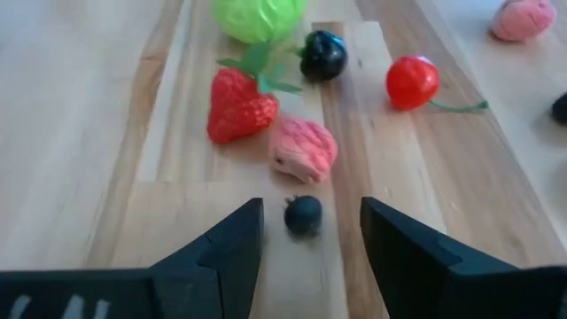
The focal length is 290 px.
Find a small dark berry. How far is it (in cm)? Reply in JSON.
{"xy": [302, 215], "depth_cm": 10.6}
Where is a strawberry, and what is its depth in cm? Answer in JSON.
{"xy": [239, 105], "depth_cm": 11.8}
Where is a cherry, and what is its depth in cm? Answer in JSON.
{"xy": [414, 81], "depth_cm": 13.3}
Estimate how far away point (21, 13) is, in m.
0.190
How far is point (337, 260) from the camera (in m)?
0.109
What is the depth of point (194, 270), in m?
0.057
